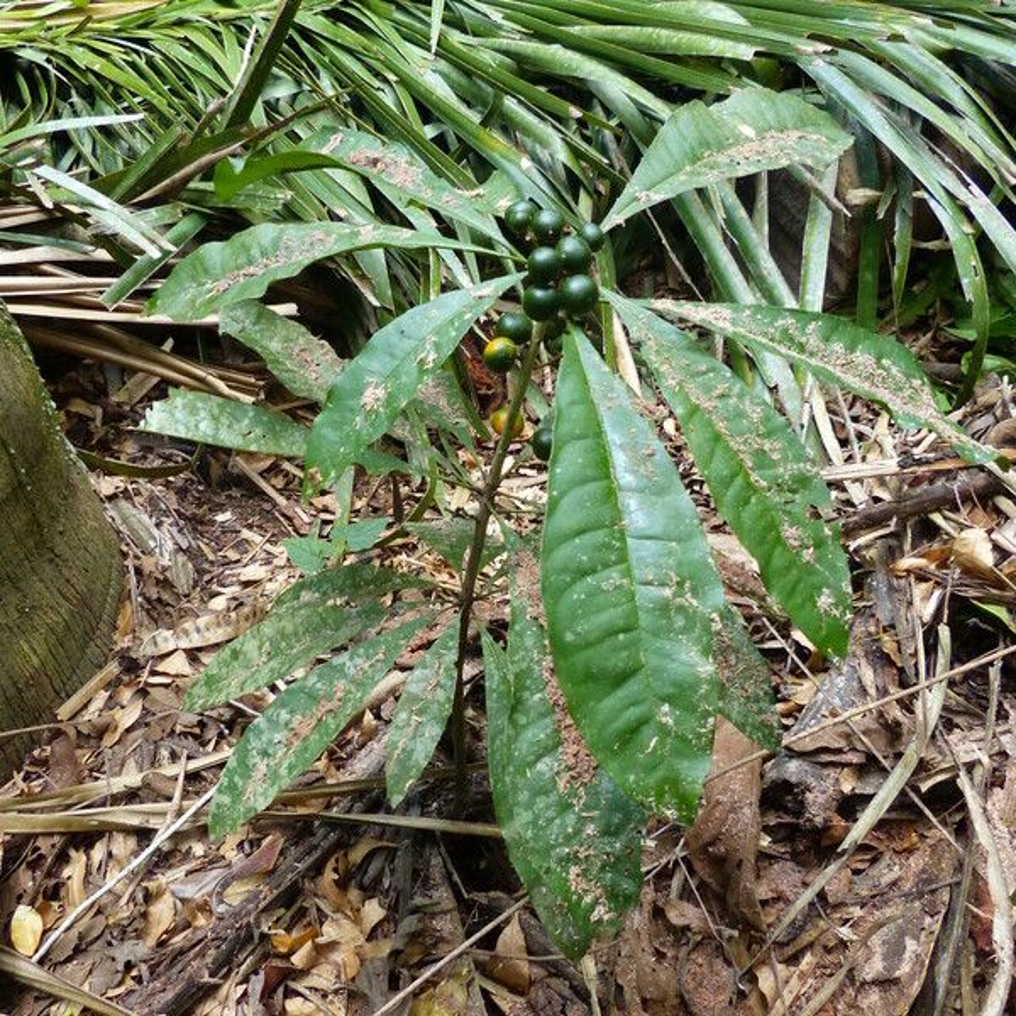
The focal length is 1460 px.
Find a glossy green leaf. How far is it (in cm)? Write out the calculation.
Pixel: (627, 591)
Opposite edges: (579, 334), (671, 811)
Apparent size = √((671 − 579)² + (811 − 334)²) = 486 px
Physical size ≈ 18.6 cm
Depth = focal length × physical size / apparent size = 1460 × 18.6 / 486 = 55.9 cm
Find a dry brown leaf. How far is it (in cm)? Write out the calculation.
Pixel: (730, 827)
Opposite edges: (730, 723), (732, 916)
Apparent size = √((732 − 730)² + (916 − 723)²) = 193 px
Physical size ≈ 10.7 cm
Depth = focal length × physical size / apparent size = 1460 × 10.7 / 193 = 80.9 cm
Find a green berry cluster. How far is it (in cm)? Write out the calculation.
Pixel: (546, 280)
Opposite edges: (505, 371), (563, 215)
Apparent size = √((563 − 505)² + (371 − 215)²) = 166 px
Physical size ≈ 7.0 cm
Depth = focal length × physical size / apparent size = 1460 × 7.0 / 166 = 61.6 cm
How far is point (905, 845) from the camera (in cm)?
81.9
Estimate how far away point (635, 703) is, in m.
0.551
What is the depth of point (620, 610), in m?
0.557
